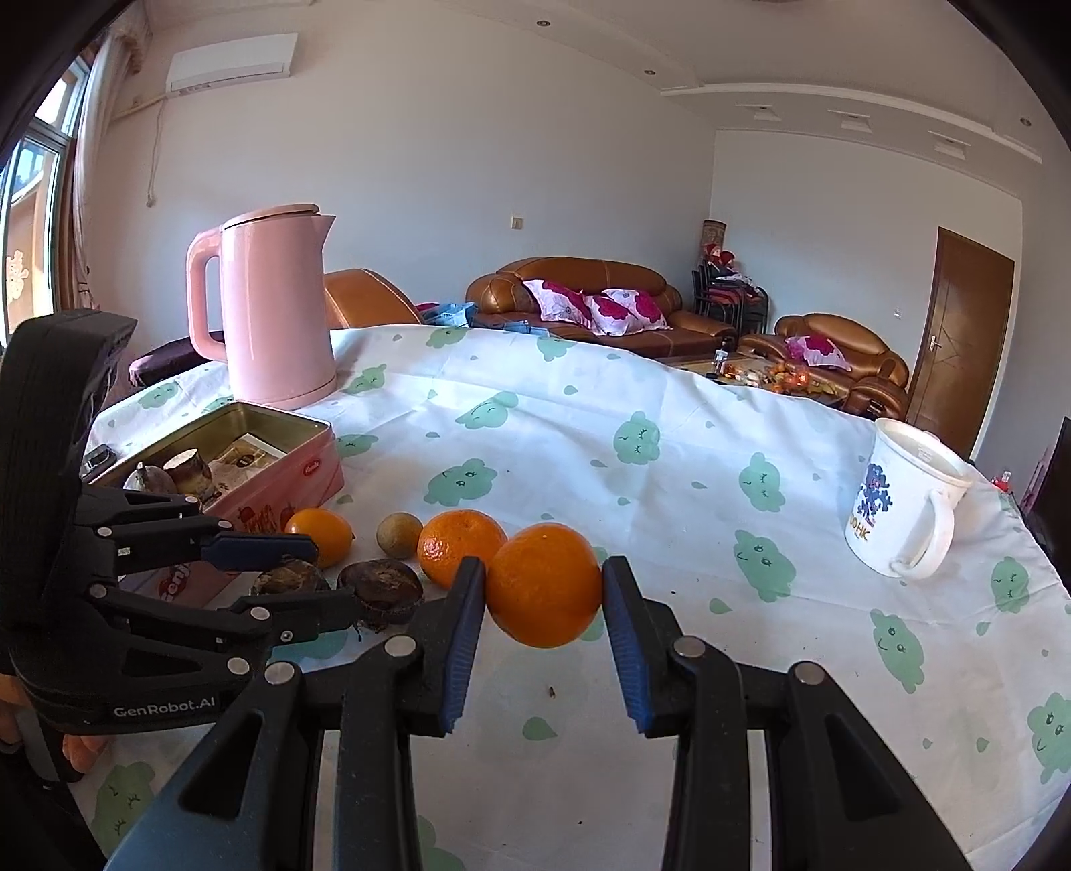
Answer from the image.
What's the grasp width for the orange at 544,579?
Around 3.4 cm, I'd say.
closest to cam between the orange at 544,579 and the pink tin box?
Going with the orange.
